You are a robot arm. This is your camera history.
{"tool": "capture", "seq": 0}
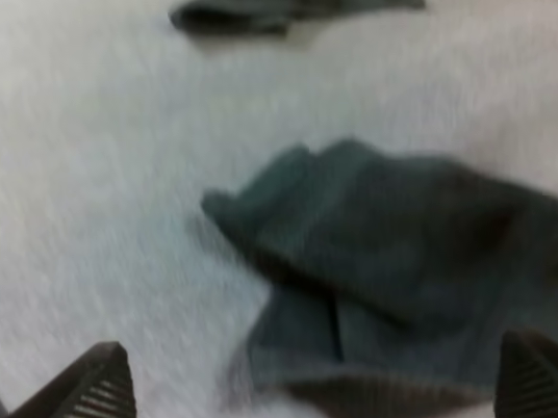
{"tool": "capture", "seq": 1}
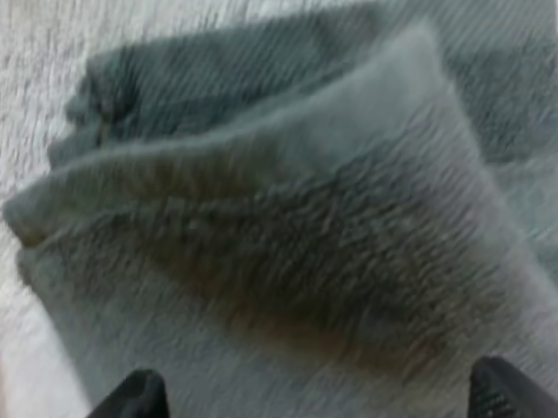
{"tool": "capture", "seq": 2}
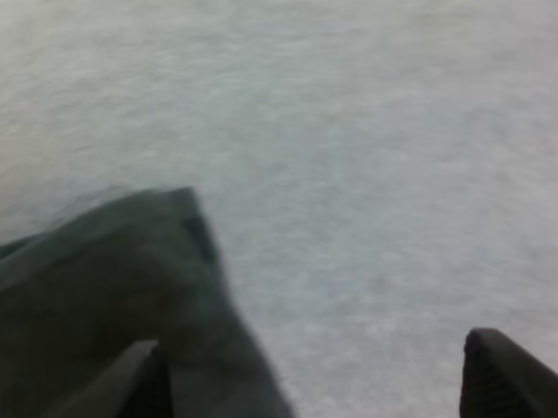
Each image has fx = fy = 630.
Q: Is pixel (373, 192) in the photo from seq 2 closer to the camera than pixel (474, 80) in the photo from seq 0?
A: Yes.
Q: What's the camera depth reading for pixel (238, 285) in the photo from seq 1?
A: Around 17.5 cm.
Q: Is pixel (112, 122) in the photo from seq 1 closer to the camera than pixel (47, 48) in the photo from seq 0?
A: Yes.
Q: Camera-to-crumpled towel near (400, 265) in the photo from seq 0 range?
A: Around 43.1 cm.
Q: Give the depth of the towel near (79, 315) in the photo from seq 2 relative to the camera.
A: Around 31.2 cm.
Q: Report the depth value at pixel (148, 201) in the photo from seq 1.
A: Around 17.0 cm.
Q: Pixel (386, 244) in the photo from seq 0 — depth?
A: Around 44.0 cm.
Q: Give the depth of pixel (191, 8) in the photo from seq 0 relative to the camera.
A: Around 54.7 cm.
